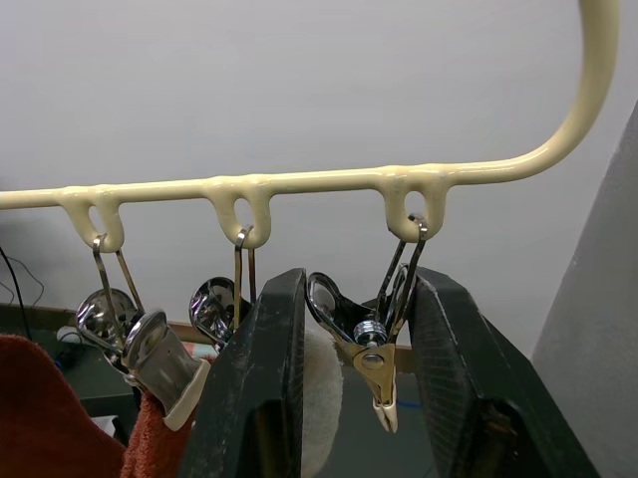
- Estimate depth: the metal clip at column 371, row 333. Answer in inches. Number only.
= 4.0
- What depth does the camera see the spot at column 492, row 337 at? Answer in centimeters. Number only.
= 7.1
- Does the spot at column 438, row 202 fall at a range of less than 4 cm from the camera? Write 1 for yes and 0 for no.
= 0
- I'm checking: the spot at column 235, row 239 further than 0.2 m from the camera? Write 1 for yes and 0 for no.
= 0
